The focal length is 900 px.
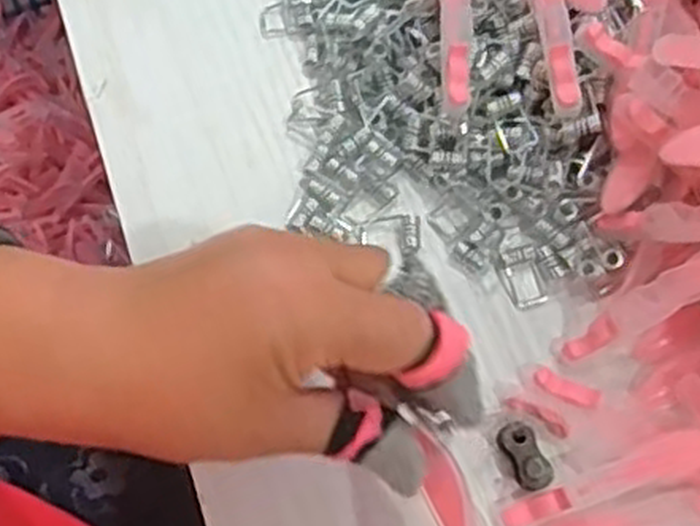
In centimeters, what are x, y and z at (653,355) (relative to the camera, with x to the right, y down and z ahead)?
(11.1, 3.3, 34.7)

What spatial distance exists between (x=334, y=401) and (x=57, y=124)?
0.610m

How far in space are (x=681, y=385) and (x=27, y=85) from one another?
0.674m

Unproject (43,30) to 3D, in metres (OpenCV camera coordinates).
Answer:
(-0.334, -0.253, 0.950)

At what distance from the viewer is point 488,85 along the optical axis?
1.158ft

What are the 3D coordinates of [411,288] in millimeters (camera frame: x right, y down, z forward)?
(18, 7, 271)

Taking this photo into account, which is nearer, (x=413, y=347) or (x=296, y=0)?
(x=413, y=347)

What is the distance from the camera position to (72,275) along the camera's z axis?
27.5 centimetres

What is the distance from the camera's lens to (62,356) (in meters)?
0.253

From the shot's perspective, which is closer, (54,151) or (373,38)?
(373,38)

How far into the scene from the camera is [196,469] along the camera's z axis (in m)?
0.318

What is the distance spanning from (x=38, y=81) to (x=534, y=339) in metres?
0.649

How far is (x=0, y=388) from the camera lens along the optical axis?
0.257m

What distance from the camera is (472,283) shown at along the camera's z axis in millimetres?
355

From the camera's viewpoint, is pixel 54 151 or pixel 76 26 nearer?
pixel 76 26

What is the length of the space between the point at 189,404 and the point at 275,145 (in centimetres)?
14.3

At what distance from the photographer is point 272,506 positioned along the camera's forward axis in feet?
1.045

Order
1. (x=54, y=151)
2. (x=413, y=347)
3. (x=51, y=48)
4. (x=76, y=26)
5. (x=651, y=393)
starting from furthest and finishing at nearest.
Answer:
1. (x=51, y=48)
2. (x=54, y=151)
3. (x=76, y=26)
4. (x=651, y=393)
5. (x=413, y=347)

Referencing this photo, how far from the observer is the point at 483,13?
0.360m

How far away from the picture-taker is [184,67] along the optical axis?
37.6 centimetres

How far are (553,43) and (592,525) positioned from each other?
0.171 metres

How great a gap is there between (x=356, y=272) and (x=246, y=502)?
0.103 meters

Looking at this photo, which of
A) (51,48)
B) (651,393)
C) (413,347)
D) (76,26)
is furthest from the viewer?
(51,48)
